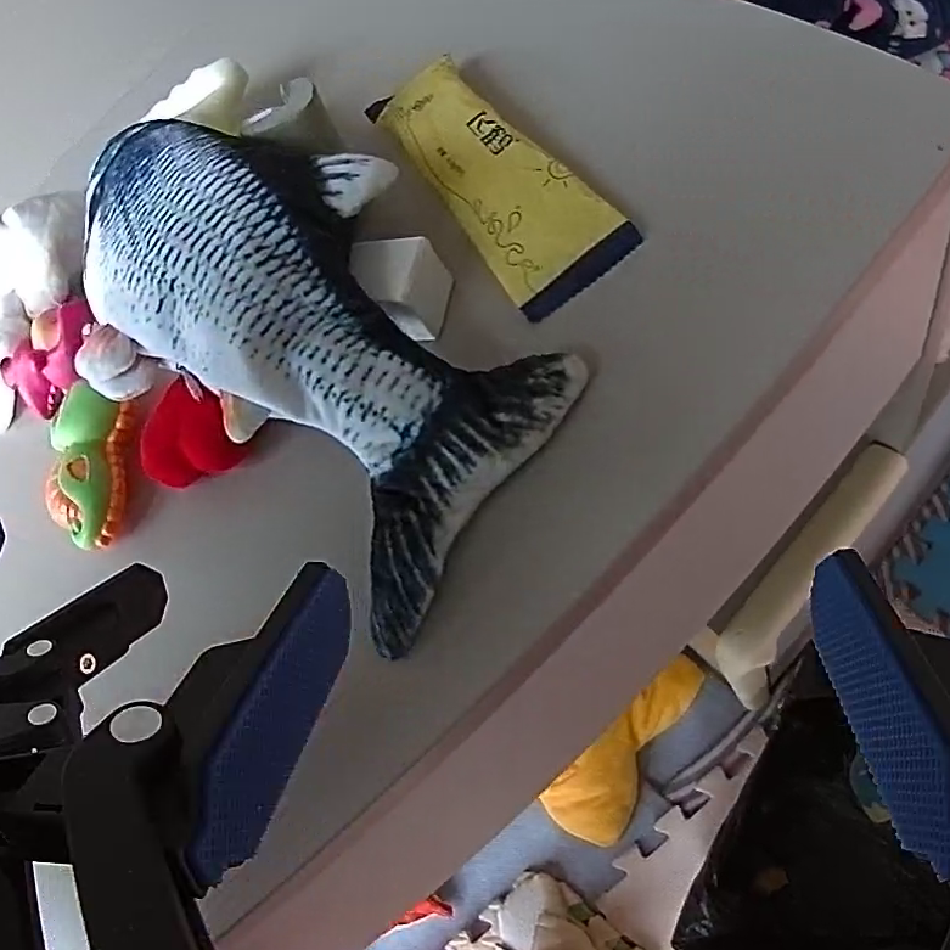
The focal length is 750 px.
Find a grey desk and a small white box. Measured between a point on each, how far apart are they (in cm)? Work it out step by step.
Grey desk: pixel (678, 337), depth ≈ 23.4 cm
Small white box: pixel (416, 282), depth ≈ 24.2 cm
Gap in the image plane ≈ 8.7 cm
Depth gap = 24.2 - 23.4 = 0.8 cm
Distance = sqrt(gap in the image plane^2 + depth gap^2) = sqrt(8.7^2 + 0.8^2) = 8.7 cm
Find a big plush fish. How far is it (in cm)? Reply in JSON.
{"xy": [288, 301], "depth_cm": 21.3}
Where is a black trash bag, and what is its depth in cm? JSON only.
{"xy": [824, 872], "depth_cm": 67.5}
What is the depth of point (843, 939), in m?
0.624
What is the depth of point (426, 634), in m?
0.206
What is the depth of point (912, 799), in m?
0.072
